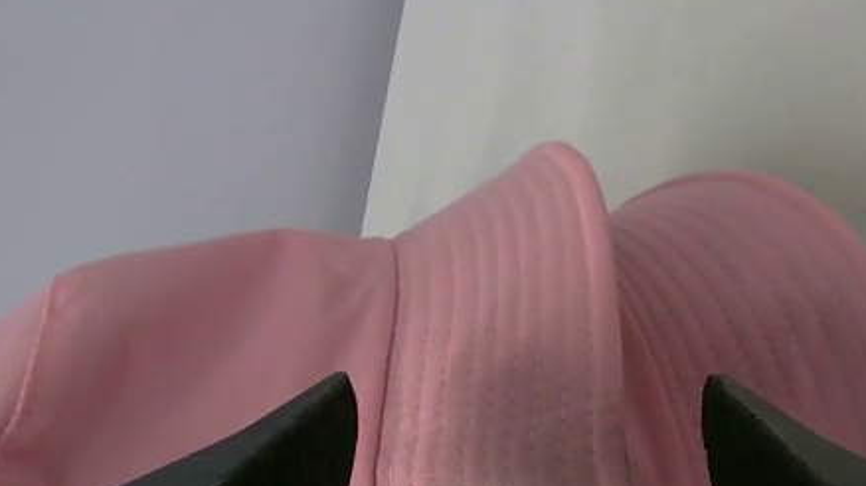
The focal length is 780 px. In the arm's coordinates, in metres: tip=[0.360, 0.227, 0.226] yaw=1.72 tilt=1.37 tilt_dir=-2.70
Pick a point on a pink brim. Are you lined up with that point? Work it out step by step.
Pink brim: at (509, 449)
Going straight down, the gripper lands at: (589, 393)
Gap right in the image ≈ -0.018 m
Gap up in the image ≈ -0.009 m
Image right, in the arm's axes = (cos(yaw), sin(yaw)) = (cos(1.72), sin(1.72)) = (-0.149, 0.989)
Image up, in the arm's axes = (-sin(yaw), cos(yaw)) = (-0.989, -0.149)
Move = gap right × image right + gap up × image up = -0.018 × (-0.149, 0.989) + (-0.009) × (-0.989, -0.149) = (0.012, -0.016) m
New position = tip + move = (0.360, 0.227) + (0.012, -0.016) = (0.372, 0.211) m
Distance to move = √(0.012² + (-0.016)²) = 0.02000 m
Lined up (within 0.02 m)? 0.02000 ≥ 0.02, so no
